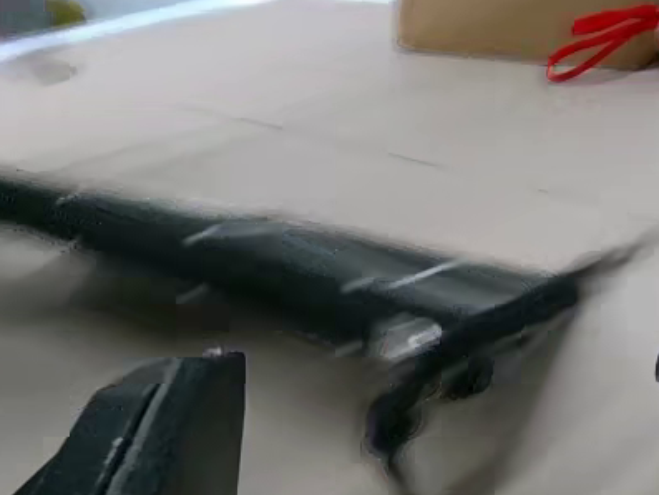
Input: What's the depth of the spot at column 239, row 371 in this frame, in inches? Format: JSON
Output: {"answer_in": 3.8}
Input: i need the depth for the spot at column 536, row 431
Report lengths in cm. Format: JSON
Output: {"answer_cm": 14.9}
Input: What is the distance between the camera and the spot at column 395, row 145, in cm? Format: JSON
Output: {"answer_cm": 35.9}
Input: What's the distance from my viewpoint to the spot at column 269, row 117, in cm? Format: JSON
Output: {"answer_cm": 43.3}
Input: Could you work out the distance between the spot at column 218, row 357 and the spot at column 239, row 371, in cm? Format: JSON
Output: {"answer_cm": 0.9}
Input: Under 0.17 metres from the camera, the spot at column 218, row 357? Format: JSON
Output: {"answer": true}
